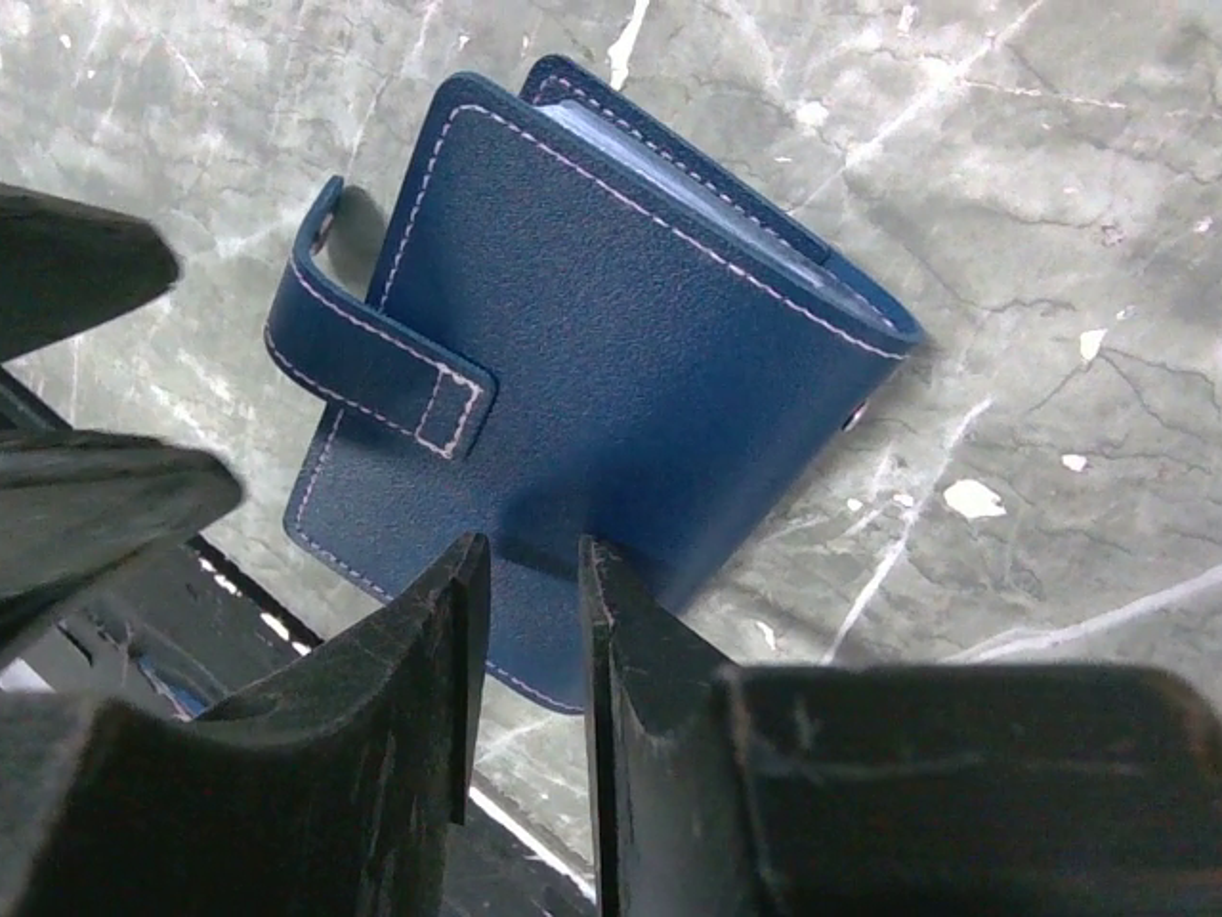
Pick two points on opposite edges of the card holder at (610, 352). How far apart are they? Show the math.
Actual size ~ 10.3 cm
Opposite edges: (380, 595), (702, 154)
Size in pixels = sqrt((702 - 380)**2 + (595 - 154)**2) = 546 px
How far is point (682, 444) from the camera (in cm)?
13.1
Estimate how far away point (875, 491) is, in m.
0.138
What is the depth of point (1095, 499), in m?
0.122
